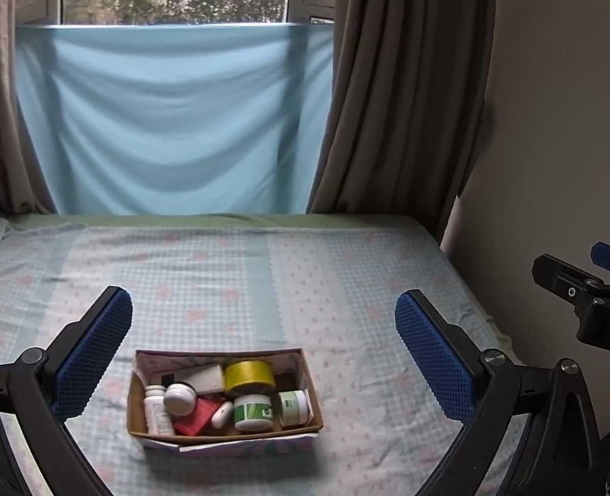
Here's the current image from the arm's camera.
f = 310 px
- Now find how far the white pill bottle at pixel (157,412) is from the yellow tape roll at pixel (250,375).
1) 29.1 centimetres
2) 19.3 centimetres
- 2) 19.3 centimetres
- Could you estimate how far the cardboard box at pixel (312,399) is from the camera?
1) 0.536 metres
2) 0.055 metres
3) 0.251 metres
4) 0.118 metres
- 1) 0.536 metres
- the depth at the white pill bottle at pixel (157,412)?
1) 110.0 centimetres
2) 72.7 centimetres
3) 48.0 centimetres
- 3) 48.0 centimetres
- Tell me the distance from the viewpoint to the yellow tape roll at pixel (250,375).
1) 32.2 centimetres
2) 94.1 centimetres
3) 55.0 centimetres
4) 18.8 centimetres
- 3) 55.0 centimetres
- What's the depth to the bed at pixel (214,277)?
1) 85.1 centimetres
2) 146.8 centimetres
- 1) 85.1 centimetres
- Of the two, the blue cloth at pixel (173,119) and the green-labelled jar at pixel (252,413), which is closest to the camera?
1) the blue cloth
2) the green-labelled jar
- 2) the green-labelled jar
